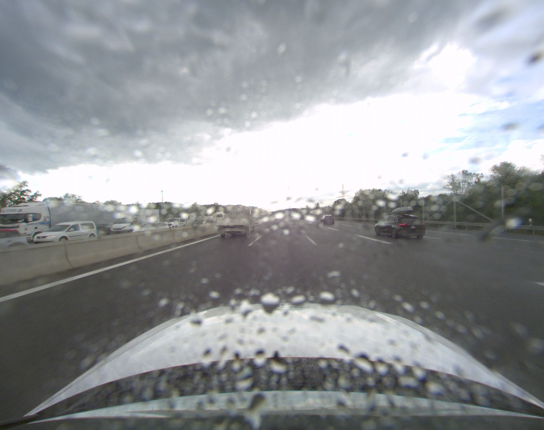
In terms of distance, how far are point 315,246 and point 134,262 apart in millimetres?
7413

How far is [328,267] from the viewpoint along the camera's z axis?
656 centimetres

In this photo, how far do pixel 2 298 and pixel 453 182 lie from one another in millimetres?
96850

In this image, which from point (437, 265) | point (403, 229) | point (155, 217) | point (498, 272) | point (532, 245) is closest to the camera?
point (498, 272)

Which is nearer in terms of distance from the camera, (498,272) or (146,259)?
(498,272)

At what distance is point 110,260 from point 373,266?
29.0ft

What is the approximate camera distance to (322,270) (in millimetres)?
6247

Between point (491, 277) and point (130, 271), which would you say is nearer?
point (491, 277)

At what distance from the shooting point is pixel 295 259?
8.06m

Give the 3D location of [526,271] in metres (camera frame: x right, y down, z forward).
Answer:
(6.33, 1.38, 5.61)

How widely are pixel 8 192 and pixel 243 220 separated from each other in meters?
72.6

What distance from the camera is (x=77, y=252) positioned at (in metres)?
8.04

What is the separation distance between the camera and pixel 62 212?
27498 mm

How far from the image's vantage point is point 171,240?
14234mm

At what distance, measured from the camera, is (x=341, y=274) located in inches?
232

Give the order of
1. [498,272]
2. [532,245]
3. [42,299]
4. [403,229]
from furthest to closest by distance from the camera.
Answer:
[403,229]
[532,245]
[498,272]
[42,299]

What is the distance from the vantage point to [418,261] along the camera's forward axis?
7145 millimetres

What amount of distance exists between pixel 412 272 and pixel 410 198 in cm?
8323

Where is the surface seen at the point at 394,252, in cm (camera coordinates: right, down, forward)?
(466, 143, 882)

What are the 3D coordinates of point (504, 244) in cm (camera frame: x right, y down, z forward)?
(1086, 135, 1054)

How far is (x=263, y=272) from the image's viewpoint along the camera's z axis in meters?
6.24

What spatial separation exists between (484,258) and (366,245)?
15.1 feet
